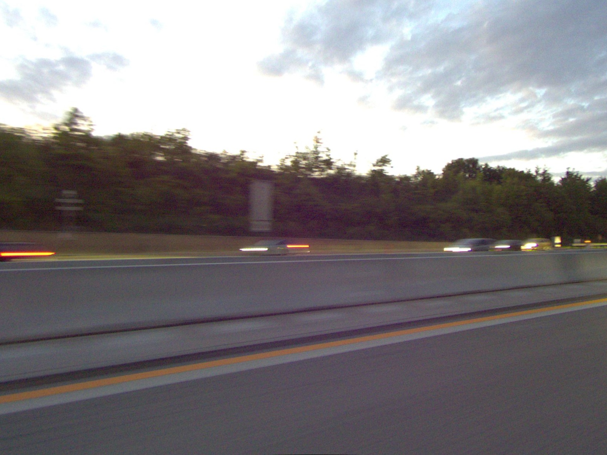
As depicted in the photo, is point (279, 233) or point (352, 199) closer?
point (279, 233)

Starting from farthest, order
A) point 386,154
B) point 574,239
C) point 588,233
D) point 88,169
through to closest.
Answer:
point 588,233, point 574,239, point 386,154, point 88,169

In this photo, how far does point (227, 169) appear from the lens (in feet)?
142

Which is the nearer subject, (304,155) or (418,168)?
(304,155)

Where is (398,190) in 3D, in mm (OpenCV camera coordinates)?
(14367, -5351, 56045)

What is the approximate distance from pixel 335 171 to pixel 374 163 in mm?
6869

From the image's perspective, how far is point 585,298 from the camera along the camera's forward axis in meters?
8.32

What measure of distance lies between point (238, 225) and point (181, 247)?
6483 mm

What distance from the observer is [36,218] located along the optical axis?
2979 centimetres

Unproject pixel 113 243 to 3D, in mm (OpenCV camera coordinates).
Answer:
(-14703, 1245, 29515)

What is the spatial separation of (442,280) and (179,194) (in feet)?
116

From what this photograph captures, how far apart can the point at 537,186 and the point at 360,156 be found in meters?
32.4

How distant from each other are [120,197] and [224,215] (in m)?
9.50

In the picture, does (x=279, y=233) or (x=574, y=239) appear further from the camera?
(x=574, y=239)

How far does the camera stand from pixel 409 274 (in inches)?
305

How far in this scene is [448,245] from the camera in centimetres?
4558

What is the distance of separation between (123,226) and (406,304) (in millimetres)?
30440

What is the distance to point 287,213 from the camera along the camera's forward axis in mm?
41022

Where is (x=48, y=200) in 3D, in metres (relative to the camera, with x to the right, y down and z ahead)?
(-20.22, -2.10, 30.45)

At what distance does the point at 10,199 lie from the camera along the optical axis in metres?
27.9

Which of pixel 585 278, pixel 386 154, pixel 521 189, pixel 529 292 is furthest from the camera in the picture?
pixel 521 189

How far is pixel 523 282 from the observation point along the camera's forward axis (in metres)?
9.39

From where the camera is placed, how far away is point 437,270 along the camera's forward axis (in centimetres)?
811
